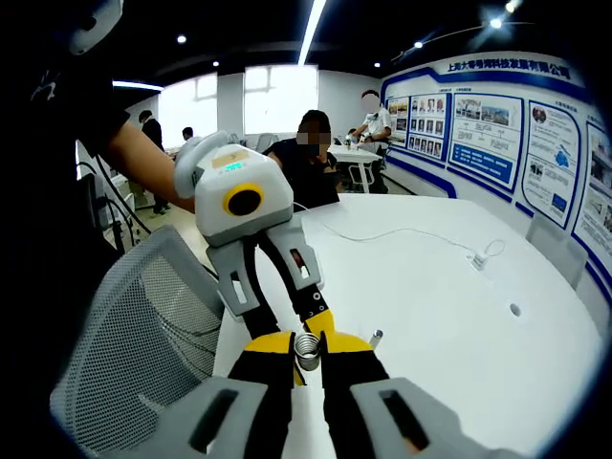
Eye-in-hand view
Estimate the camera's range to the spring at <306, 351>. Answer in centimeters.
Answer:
10.7 centimeters
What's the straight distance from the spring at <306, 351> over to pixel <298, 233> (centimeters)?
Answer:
9.4 centimeters
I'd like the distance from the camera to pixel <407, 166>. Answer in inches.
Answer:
131.3 inches
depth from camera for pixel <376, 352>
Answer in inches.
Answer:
9.4 inches
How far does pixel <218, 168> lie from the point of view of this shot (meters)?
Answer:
0.113 meters
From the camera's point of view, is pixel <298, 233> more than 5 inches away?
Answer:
yes
